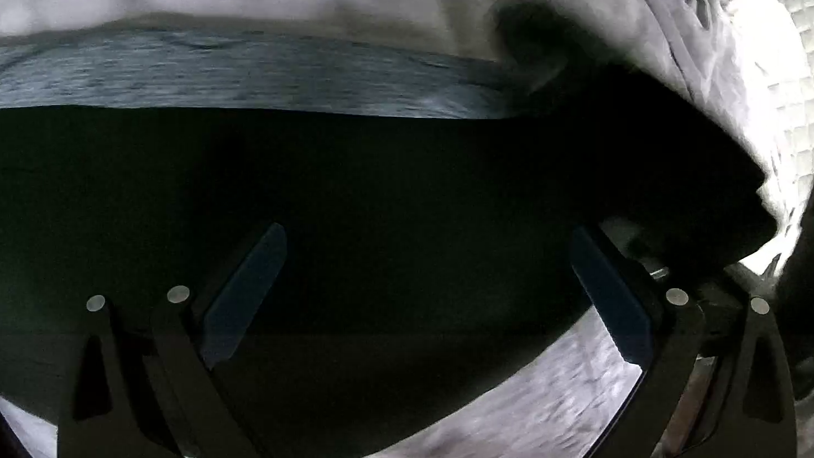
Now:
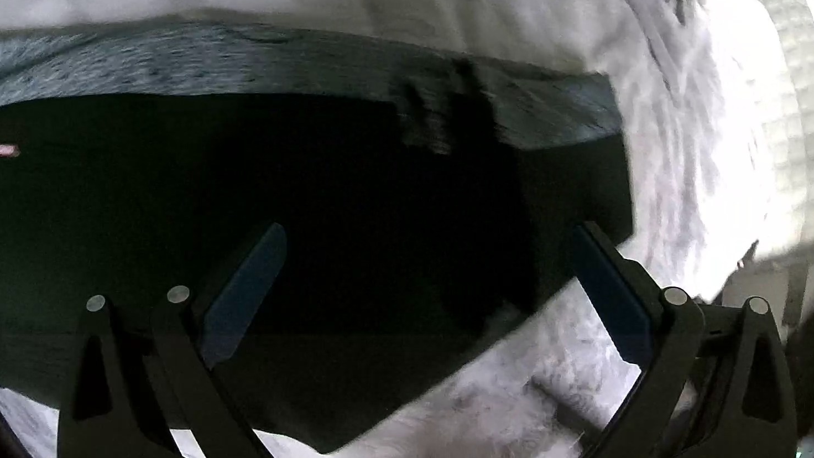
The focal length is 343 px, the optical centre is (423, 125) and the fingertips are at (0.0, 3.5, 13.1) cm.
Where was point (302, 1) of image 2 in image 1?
[255, 0]
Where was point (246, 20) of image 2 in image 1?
[195, 24]
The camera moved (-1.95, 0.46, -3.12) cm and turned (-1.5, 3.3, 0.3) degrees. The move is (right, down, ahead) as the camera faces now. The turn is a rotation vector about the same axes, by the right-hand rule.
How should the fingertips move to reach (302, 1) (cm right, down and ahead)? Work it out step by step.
In image 1: (255, 0)
Lens distortion: too large to triangulate
Depth by eye ≈ 16.0 cm
Right of the camera ≈ -6.2 cm
Down from the camera ≈ -6.3 cm
From the fingertips = (right, down, depth) - fingertips = (-6.2, -6.3, 16.0) - (0.0, 3.5, 13.1) = (-6.2, -9.8, 2.9) cm
Between the fingers? no
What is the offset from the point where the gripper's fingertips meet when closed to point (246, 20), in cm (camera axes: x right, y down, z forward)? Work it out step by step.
In image 1: (195, 24)
Lens distortion: too large to triangulate
Depth by eye ≈ 14.2 cm
Right of the camera ≈ -8.4 cm
Down from the camera ≈ -5.0 cm
From the fingertips = (right, down, depth) - fingertips = (-8.4, -5.0, 14.2) - (0.0, 3.5, 13.1) = (-8.4, -8.5, 1.1) cm
Between the fingers? no
